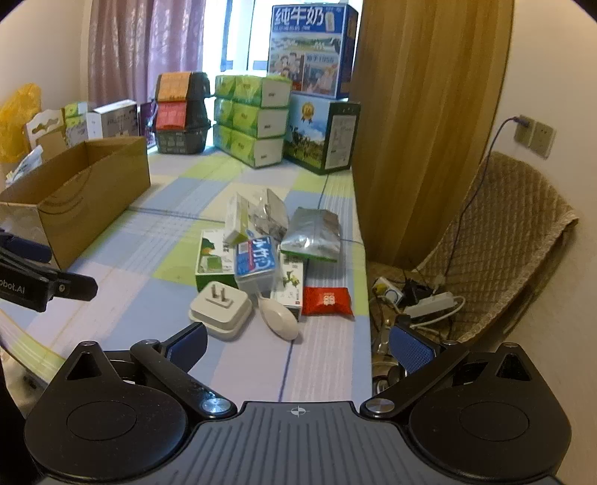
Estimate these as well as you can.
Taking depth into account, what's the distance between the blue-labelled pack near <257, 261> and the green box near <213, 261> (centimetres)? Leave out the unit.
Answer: 7.0
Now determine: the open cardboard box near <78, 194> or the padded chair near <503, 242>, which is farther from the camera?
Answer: padded chair
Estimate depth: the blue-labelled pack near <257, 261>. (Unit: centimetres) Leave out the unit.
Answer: 34.4
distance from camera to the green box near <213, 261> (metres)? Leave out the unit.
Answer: 0.370
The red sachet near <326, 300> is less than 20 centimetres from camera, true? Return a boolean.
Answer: false
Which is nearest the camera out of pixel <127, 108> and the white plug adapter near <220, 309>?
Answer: white plug adapter near <220, 309>
